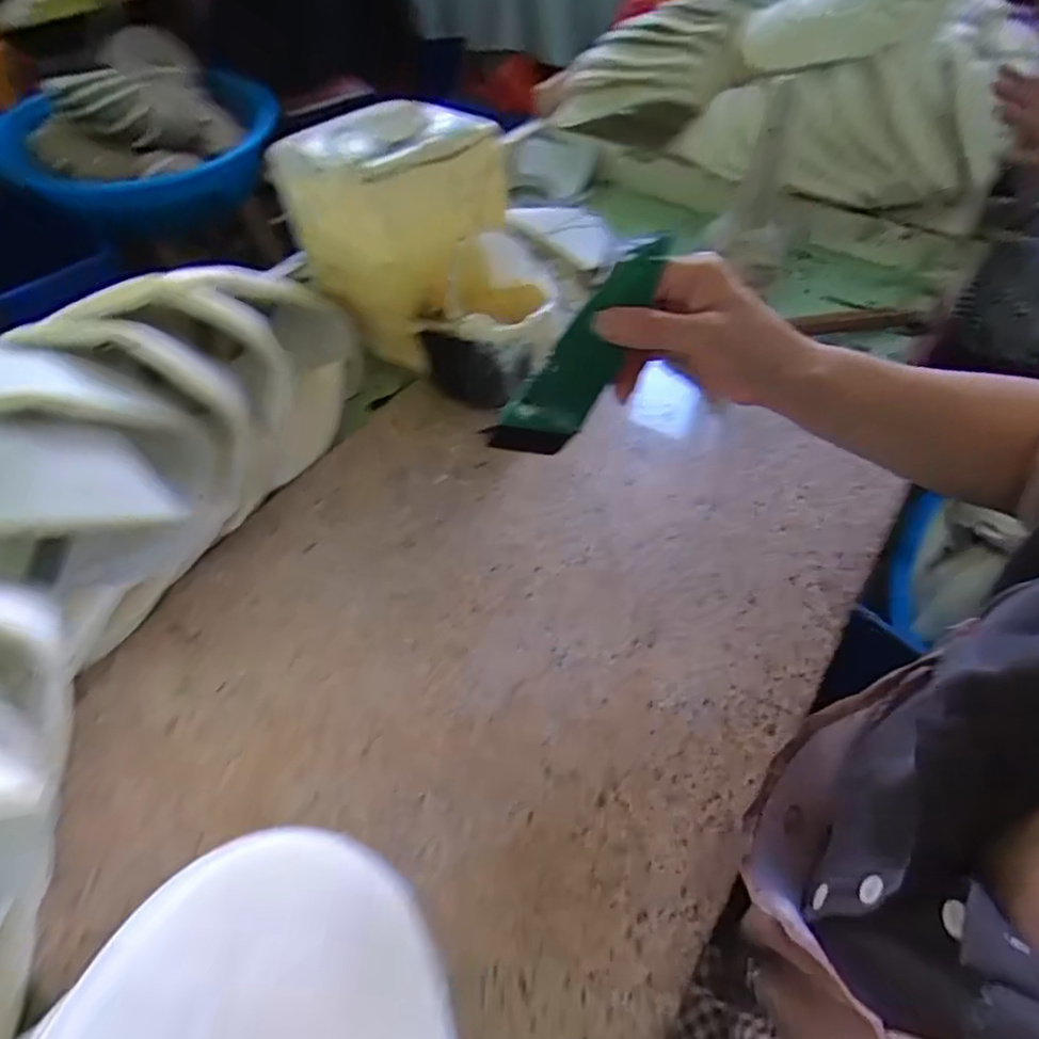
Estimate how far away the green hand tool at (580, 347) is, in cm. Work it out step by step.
Opposite edges: (670, 238), (505, 449)
Real size across the line of sight: about 14.3 cm
Apparent size = sqrt((670 - 505)^2 + (449 - 238)^2) = 268 px
Focal length: about 650 px
Distance from the camera = focal length * real size / apparent size = 650 * 14.3 / 268 = 34.7 cm
